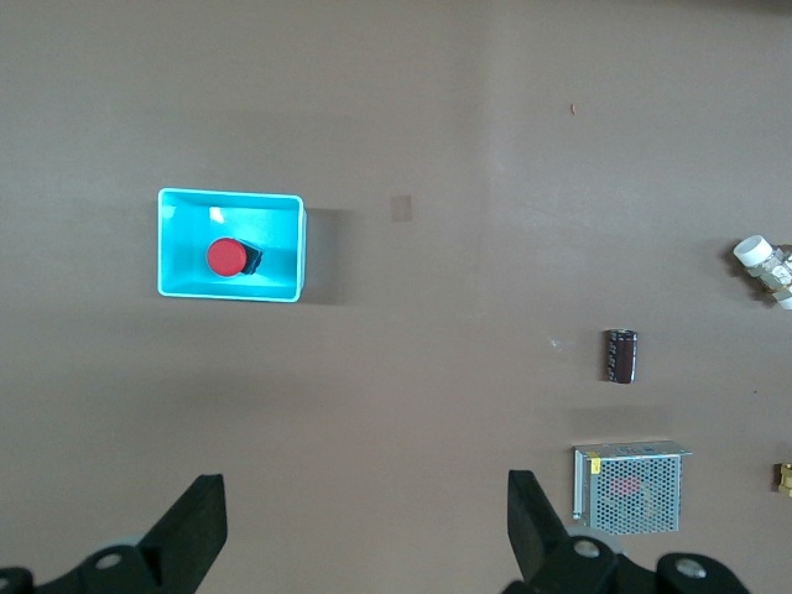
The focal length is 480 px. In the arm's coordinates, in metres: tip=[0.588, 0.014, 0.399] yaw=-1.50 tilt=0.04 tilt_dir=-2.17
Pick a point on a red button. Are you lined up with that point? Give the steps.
Red button: pixel (227, 256)
Going straight down, the gripper lands at: (381, 316)
Gap right in the image ≈ -0.150 m
Gap up in the image ≈ 0.075 m
Image right, in the arm's axes = (cos(yaw), sin(yaw)) = (cos(-1.50), sin(-1.50)) = (0.071, -0.997)
Image up, in the arm's axes = (-sin(yaw), cos(yaw)) = (0.997, 0.071)
Move = gap right * image right + gap up * image up = -0.150 * (0.071, -0.997) + 0.075 * (0.997, 0.071) = (0.064, 0.155) m
Goal = tip + move = (0.588, 0.014) + (0.064, 0.155) = (0.652, 0.169) m
Length of the move = sqrt(0.064^2 + 0.155^2) = 0.168 m
Lined up (within 0.02 m)? 0.168 >= 0.02, so no
